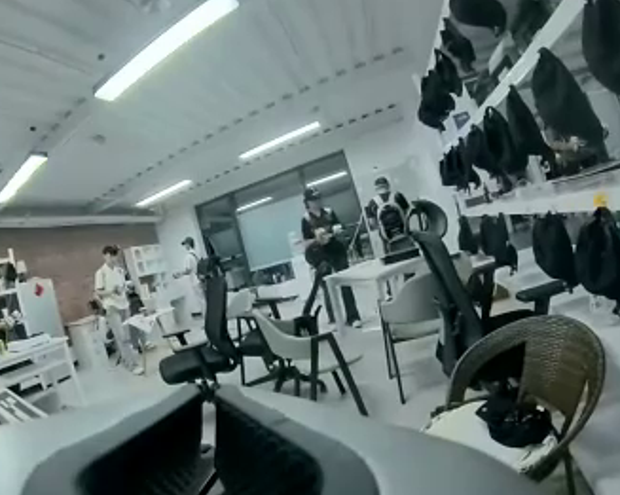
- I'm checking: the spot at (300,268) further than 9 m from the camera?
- no
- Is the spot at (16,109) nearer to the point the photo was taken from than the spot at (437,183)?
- yes
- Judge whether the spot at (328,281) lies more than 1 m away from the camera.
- yes
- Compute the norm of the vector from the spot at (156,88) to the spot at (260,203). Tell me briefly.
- My estimate is 2.51 m.
